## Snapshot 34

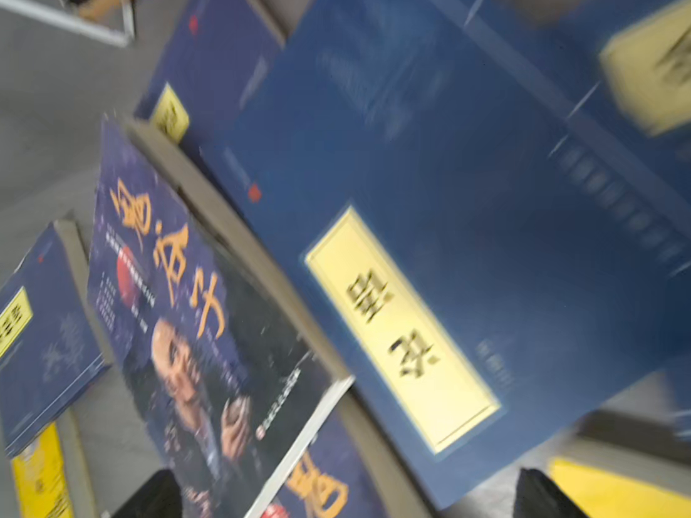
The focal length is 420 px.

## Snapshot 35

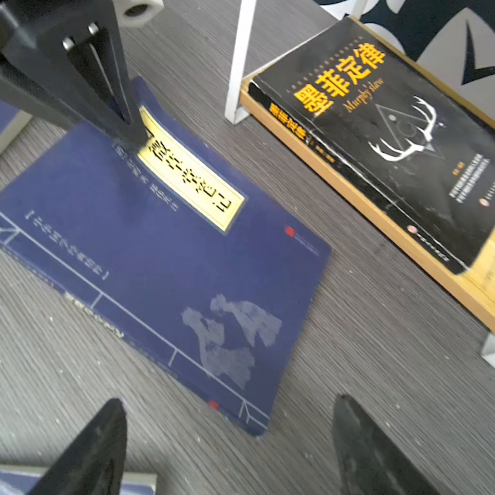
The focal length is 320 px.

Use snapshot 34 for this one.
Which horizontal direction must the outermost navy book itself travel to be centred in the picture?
Right.
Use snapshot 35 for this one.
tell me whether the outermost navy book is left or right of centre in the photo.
Left.
